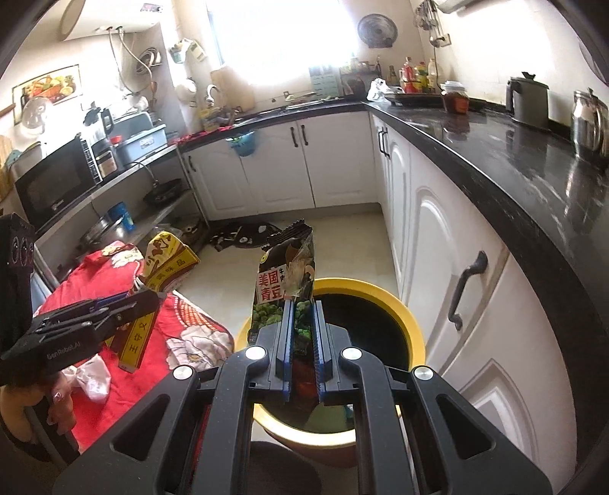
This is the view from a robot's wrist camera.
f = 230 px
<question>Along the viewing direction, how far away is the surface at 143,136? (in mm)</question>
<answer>Along the camera's viewing axis, the surface at 143,136 is 1085mm out.</answer>
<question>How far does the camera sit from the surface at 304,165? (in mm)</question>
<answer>The surface at 304,165 sits 1359mm from the camera.</answer>
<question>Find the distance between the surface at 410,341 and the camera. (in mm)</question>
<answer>The surface at 410,341 appears at a camera distance of 282mm.</answer>
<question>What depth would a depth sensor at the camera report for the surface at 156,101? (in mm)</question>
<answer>From the lens, the surface at 156,101 is about 1365mm away.</answer>
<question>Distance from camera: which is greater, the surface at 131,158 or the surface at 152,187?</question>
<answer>Of the surface at 131,158 and the surface at 152,187, the one sitting further away is the surface at 152,187.</answer>
